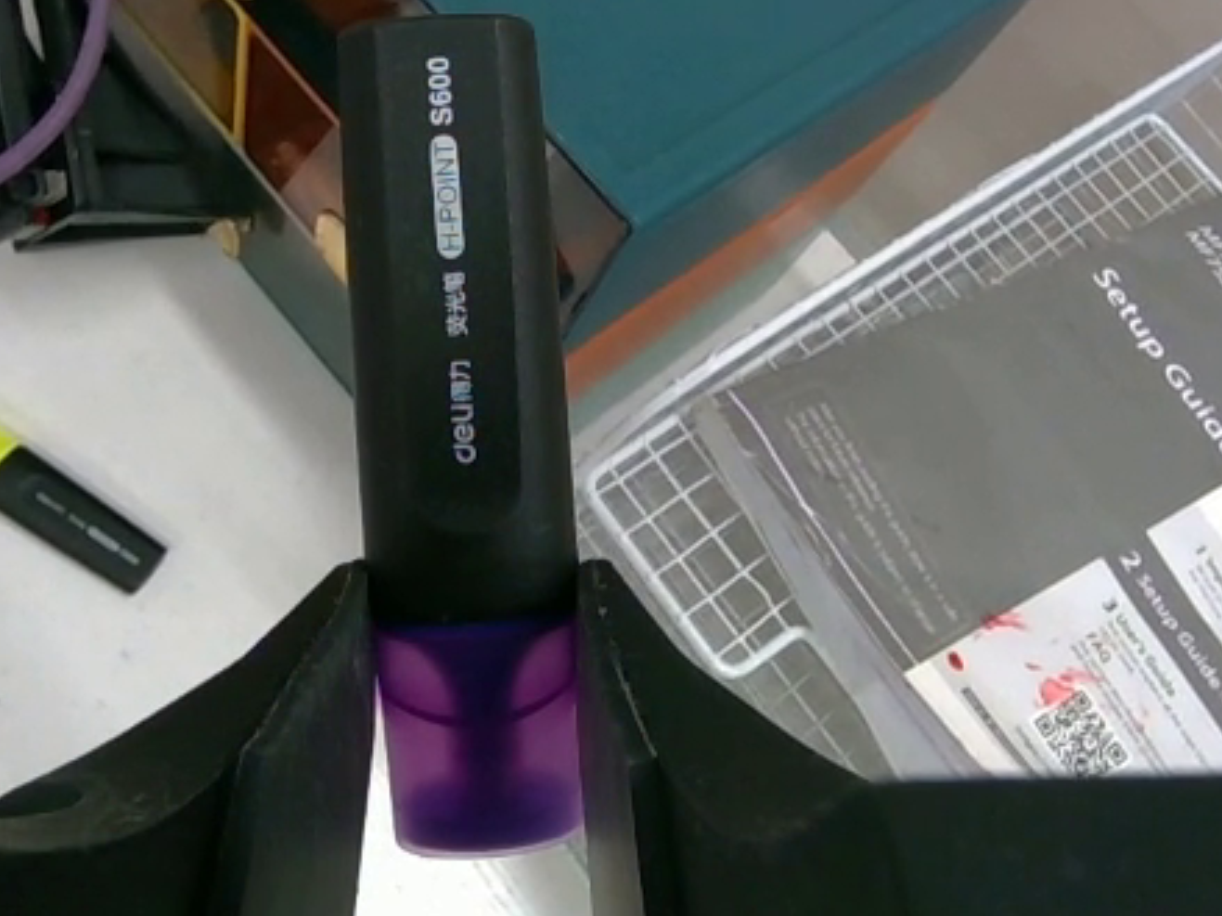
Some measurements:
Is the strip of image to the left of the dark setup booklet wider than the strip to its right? yes
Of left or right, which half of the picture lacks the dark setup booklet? left
